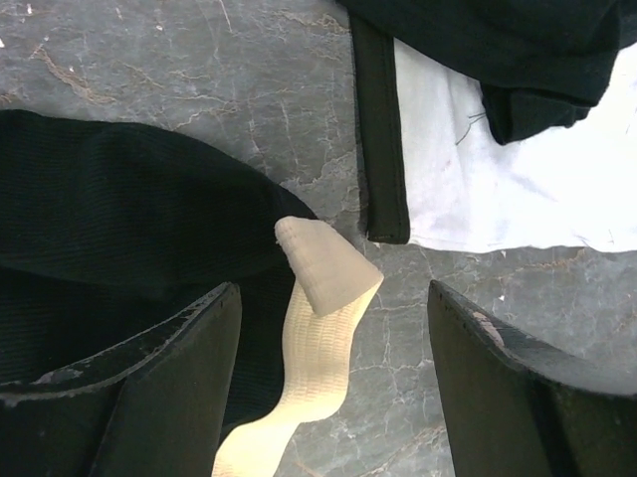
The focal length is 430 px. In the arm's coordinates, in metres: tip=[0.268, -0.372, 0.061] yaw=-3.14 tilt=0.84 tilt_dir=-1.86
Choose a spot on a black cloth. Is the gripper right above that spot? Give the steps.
Black cloth: at (537, 49)
Spot straight below the gripper: (332, 293)
Offset right in the image ≈ 0.081 m
Offset up in the image ≈ 0.089 m
Image right, in the arm's axes = (cos(yaw), sin(yaw)) = (cos(-3.14), sin(-3.14)) = (-1.000, -0.002)
Image up, in the arm's axes = (-sin(yaw), cos(yaw)) = (0.002, -1.000)
Move = offset right × image right + offset up × image up = 0.081 × (-1.000, -0.002) + 0.089 × (0.002, -1.000) = (-0.081, -0.089) m
Goal = tip + move = (0.268, -0.372) + (-0.081, -0.089) = (0.187, -0.461) m
Length of the move = √((-0.081)² + (-0.089)²) = 0.120 m
Lined up (within 0.02 m)? 0.120 ≥ 0.02, so no
